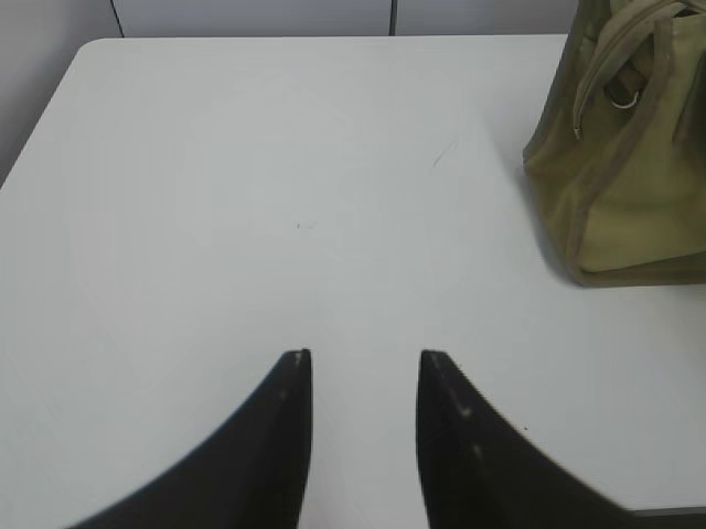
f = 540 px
which one is more distant the point at column 413, row 71 or the point at column 325, row 149
I'd go with the point at column 413, row 71.
Looking at this photo, what's the depth of the point at column 574, row 211?
I'd say 0.401 m.
The point at column 488, row 143 vs the point at column 488, row 492: is the first one nearer the camera?
No.
How far is the point at column 181, row 98 from where the picture was taken?
That's 0.580 m.
What is the distance between the camera and the point at column 413, row 132?
About 0.546 m from the camera.
How far would I have to move to get from the point at column 488, row 492 to the point at column 181, row 98 in a straight line?
Roughly 0.580 m.
how far is the point at column 488, row 143 from the point at column 574, row 211 in real life
Best guess: 0.156 m.
